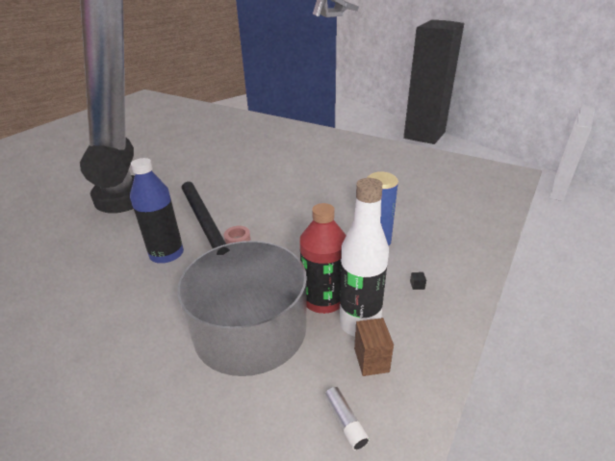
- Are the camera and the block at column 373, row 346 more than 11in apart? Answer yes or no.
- Yes
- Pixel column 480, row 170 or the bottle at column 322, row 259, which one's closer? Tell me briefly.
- Looks like the bottle at column 322, row 259.
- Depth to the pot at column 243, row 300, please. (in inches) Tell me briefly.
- About 25.6in from the camera.
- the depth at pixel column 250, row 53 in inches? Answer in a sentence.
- It's about 84.6in away.
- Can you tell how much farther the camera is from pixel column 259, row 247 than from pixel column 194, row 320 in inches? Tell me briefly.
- 4.9in.
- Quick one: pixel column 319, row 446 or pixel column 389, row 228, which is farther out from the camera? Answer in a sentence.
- I'd go with pixel column 389, row 228.
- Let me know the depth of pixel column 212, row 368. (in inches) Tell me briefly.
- Around 21.7in.
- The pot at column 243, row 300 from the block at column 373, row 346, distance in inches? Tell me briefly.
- roughly 9.2in
